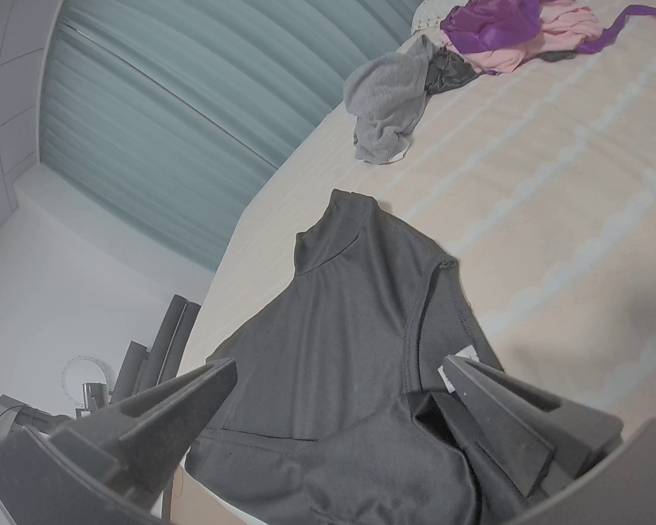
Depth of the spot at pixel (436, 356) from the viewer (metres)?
about 0.153 metres
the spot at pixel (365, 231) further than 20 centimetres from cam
yes
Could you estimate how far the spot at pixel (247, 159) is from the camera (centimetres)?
about 158.7 centimetres
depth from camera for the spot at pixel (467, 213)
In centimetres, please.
about 18.8 centimetres
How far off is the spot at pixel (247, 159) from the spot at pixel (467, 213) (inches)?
about 69.1 inches
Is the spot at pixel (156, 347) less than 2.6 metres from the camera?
yes
